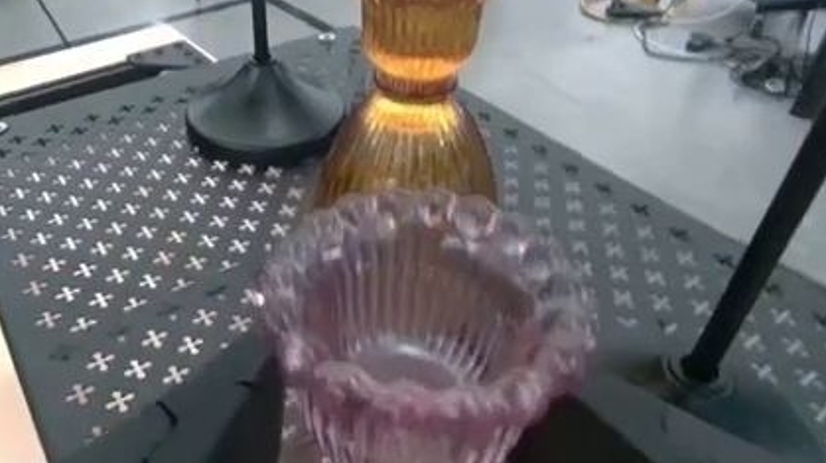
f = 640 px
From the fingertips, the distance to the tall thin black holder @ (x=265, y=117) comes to 16.2 cm.
